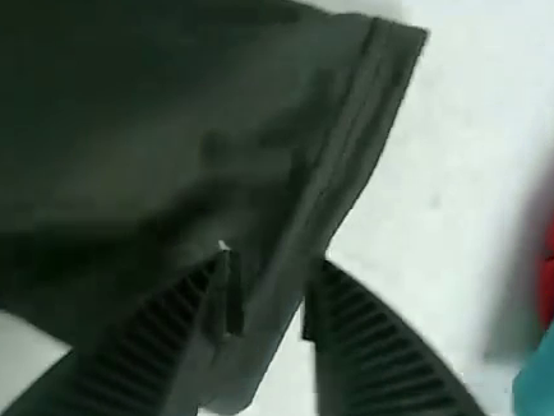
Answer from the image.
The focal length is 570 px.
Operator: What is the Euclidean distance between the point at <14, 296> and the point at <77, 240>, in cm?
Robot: 3.5cm
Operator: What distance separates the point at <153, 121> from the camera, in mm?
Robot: 201mm
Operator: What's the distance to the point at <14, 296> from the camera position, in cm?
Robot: 21.9cm
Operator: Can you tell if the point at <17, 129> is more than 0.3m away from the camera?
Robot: No
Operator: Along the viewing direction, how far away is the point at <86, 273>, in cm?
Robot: 21.3cm
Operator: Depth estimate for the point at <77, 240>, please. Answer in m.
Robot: 0.210m
